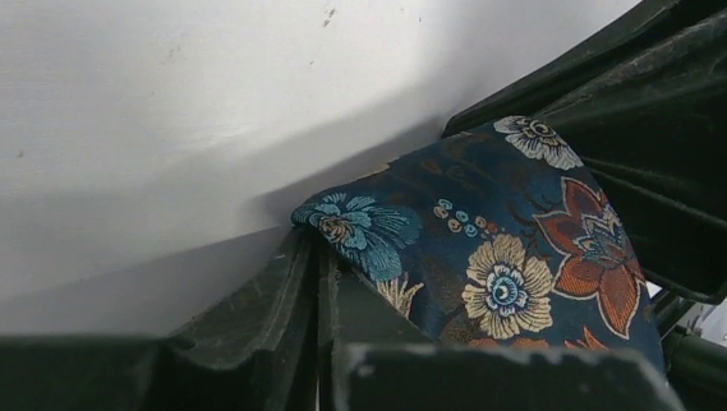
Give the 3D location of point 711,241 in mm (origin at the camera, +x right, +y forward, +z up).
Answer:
(90, 147, -9)

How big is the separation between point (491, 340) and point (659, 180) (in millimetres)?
66

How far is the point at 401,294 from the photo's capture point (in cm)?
11.3

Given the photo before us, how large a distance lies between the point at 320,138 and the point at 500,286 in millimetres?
59

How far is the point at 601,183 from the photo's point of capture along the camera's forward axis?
6.01 inches

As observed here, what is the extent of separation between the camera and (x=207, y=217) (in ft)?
0.419

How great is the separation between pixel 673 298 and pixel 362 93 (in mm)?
449

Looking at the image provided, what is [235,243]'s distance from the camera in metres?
0.135

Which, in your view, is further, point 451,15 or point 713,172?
point 451,15

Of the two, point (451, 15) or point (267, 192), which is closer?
point (267, 192)

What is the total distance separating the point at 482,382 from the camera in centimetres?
3.3

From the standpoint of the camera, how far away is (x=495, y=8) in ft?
0.621

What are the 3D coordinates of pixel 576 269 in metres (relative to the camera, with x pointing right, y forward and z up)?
(0.049, 0.130, -0.015)

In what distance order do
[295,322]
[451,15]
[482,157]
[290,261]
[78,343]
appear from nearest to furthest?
[78,343], [295,322], [290,261], [482,157], [451,15]

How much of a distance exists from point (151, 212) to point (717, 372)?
460mm

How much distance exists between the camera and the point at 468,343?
0.121m

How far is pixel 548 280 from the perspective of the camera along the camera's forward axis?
127mm

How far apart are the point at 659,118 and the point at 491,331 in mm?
69

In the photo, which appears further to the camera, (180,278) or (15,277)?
(180,278)

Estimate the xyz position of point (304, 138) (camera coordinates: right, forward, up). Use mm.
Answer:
(-15, 143, 17)

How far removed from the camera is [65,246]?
106 mm

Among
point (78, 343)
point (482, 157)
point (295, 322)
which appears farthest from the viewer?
point (482, 157)
